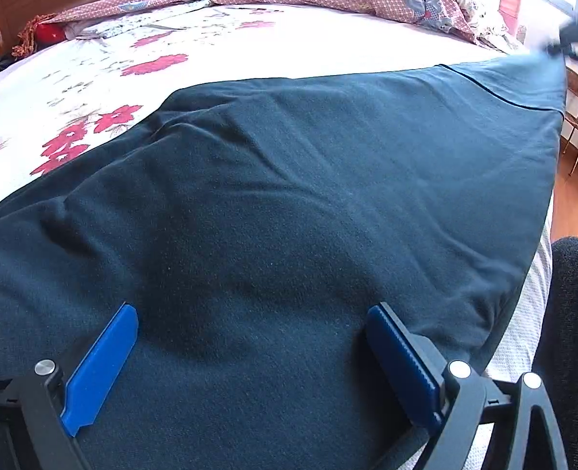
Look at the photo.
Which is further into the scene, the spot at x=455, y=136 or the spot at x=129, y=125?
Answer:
the spot at x=129, y=125
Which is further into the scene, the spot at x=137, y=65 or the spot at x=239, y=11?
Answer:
the spot at x=239, y=11
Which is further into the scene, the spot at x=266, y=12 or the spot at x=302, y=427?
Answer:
the spot at x=266, y=12
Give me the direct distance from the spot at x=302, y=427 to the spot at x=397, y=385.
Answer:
about 35 millimetres
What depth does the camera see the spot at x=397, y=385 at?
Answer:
about 87 millimetres
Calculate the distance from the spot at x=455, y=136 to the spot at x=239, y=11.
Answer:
about 813 millimetres
